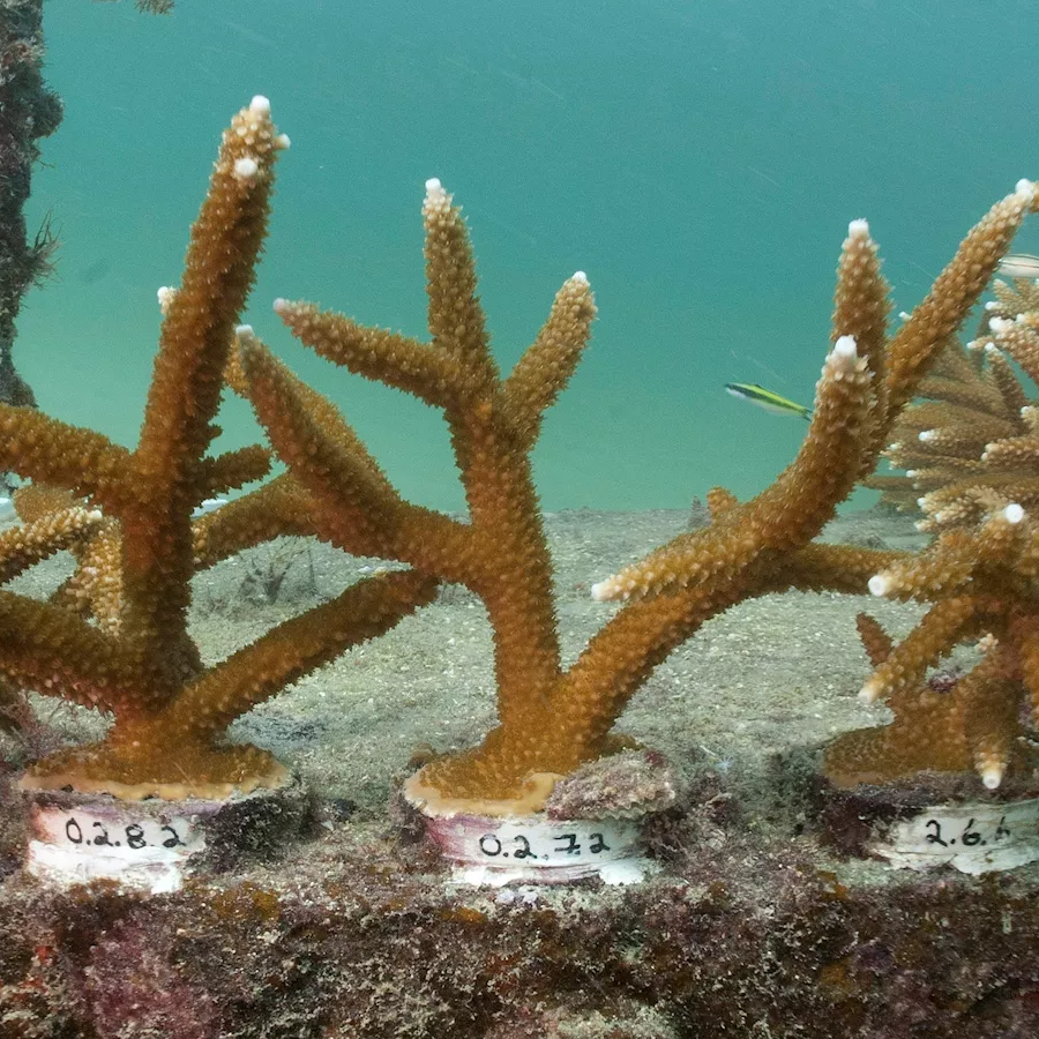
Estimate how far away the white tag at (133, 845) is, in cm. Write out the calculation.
Edge pixels: (28, 839), (205, 848)
Real size: about 4.3 cm
Apparent size = sqrt((205 - 28)^2 + (848 - 839)^2) = 177 px
Focal length: about 1250 px
Distance from the camera = focal length * real size / apparent size = 1250 * 4.3 / 177 = 30.4 cm
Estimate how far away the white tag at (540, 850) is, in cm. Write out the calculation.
Edge pixels: (440, 850), (642, 854)
Real size: about 4.8 cm
Apparent size = sqrt((642 - 440)^2 + (854 - 850)^2) = 202 px
Distance from the camera = focal length * real size / apparent size = 1250 * 4.8 / 202 = 29.7 cm
